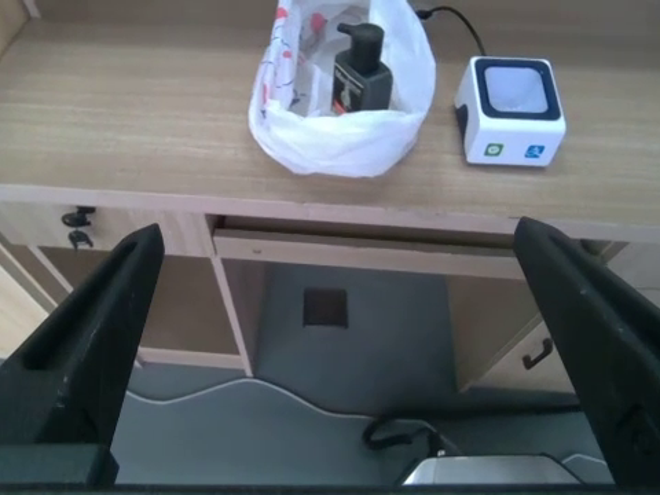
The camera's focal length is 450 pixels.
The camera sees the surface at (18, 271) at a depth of 663 millimetres.
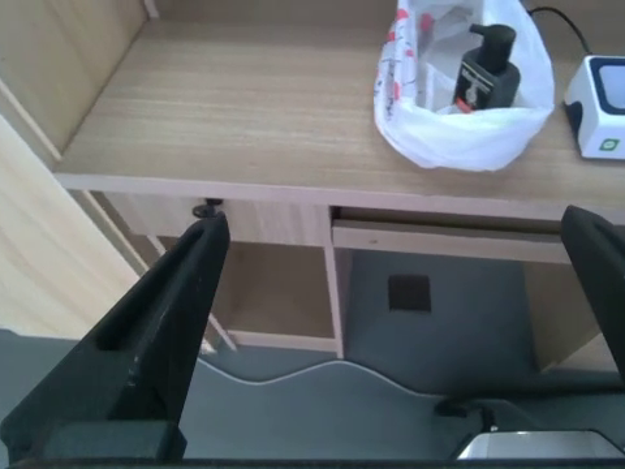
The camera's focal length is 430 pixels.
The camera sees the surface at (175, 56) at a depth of 636 millimetres.
